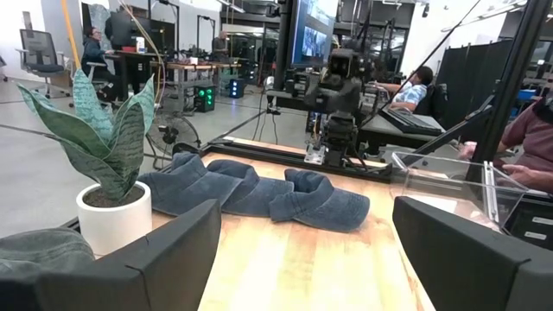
1. An arrow in the image starts at the blue denim cap seen at <185, 187> and ends at the stitched brim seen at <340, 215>. Ignoring vertical movement, which way does it point, left or right?
Right
2. The blue denim cap seen at <185, 187> is not as close as the stitched brim to which side edge of the photo, left or right?
Right
